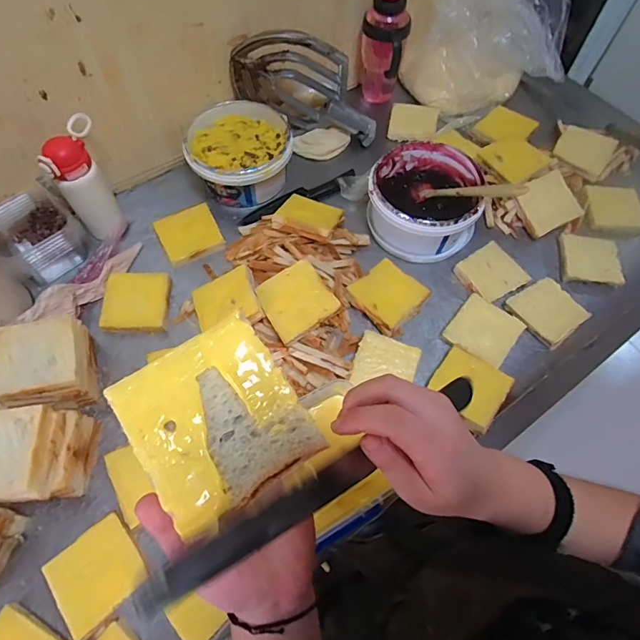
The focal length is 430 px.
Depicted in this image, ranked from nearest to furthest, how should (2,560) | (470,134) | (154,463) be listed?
1. (154,463)
2. (2,560)
3. (470,134)

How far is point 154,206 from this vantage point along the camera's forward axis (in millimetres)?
931

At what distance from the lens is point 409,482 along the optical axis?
27.6 cm

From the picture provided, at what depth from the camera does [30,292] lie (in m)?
0.774

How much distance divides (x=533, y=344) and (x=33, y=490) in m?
0.783

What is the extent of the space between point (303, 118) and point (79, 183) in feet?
1.543

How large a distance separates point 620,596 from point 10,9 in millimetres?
898

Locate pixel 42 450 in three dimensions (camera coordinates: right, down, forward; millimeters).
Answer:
(-362, 170, 556)

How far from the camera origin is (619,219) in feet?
2.812

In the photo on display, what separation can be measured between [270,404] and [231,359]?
40 mm

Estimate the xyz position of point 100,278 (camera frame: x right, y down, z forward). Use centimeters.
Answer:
(-39.4, -7.4, 76.4)

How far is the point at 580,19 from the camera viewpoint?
5.712 ft

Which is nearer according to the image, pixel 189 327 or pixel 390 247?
pixel 189 327

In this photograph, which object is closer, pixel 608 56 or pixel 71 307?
pixel 71 307

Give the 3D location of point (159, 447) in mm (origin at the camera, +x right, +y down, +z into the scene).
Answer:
(-99, 79, 264)

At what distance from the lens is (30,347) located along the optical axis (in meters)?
0.619

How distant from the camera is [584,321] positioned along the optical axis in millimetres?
744

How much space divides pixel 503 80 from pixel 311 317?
75.9cm

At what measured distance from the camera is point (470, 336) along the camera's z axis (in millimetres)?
721

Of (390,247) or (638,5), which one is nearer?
(390,247)

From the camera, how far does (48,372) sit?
605 mm

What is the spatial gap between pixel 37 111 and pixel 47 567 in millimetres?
680

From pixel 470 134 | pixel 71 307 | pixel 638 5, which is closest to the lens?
pixel 71 307
